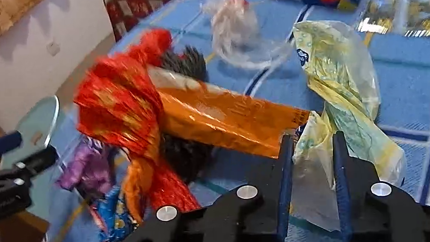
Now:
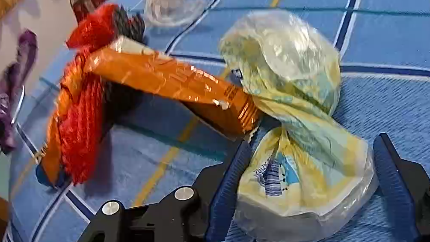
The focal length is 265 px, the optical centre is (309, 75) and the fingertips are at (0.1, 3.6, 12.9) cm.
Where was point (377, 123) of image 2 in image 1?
out of view
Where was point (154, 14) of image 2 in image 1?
[223, 48]
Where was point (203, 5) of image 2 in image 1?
[286, 48]
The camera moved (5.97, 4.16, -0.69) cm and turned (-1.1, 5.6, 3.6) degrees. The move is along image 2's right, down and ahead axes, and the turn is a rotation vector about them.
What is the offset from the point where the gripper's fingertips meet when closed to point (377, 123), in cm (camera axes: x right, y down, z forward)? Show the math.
Same point in image 1: out of view, so can't triangulate
Estimated depth ≈ 14.0 cm
Right of the camera ≈ 3.8 cm
Down from the camera ≈ 2.6 cm
Offset = (right, down, depth) - fingertips = (3.8, 2.6, 14.0) - (0.1, 3.6, 12.9) = (3.7, -1.0, 1.1) cm
Would the fingertips close on that exact spot? maybe
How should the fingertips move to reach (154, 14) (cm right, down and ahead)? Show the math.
Same point in image 1: (223, 48)
Lens distortion: too large to triangulate
Estimated depth ≈ 25.0 cm
Right of the camera ≈ -17.0 cm
Down from the camera ≈ -6.7 cm
Offset = (right, down, depth) - fingertips = (-17.0, -6.7, 25.0) - (0.1, 3.6, 12.9) = (-17.1, -10.3, 12.1) cm
Would the fingertips close on that exact spot? no
